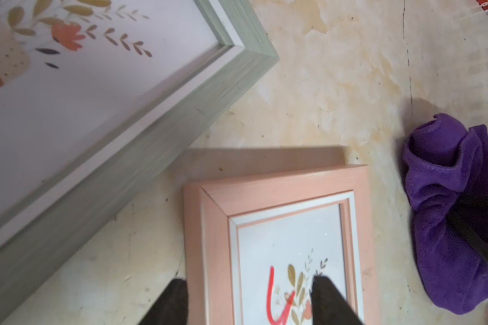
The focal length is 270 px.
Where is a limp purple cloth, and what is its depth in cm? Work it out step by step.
Position in the image: (452, 161)
Edges: (449, 115), (465, 312)
Size in pixels = √((465 − 449)² + (312 − 115)²) = 198 px
True size ≈ 19.1 cm
Distance from the camera = focal length × true size ÷ size in pixels = 270 × 19.1 ÷ 198 = 26.0 cm
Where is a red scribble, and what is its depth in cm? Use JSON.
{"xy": [282, 320], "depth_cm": 16.8}
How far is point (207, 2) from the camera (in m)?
0.149
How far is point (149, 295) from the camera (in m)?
0.127
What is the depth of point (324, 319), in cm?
8.0
